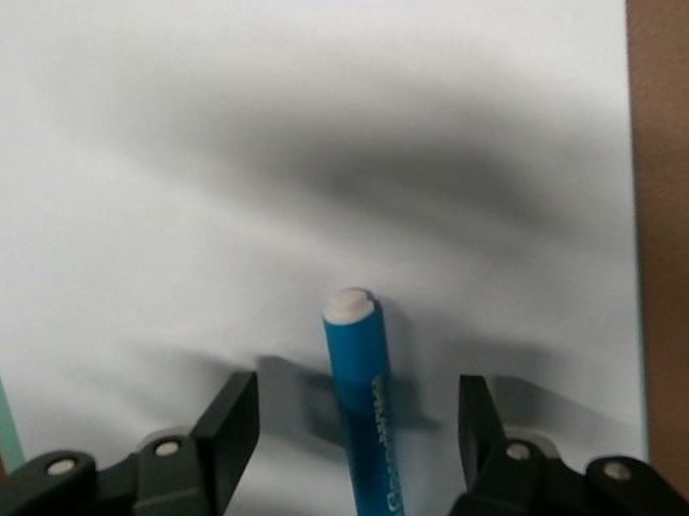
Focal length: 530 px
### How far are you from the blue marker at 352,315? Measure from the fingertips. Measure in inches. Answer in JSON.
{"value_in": 1.2}

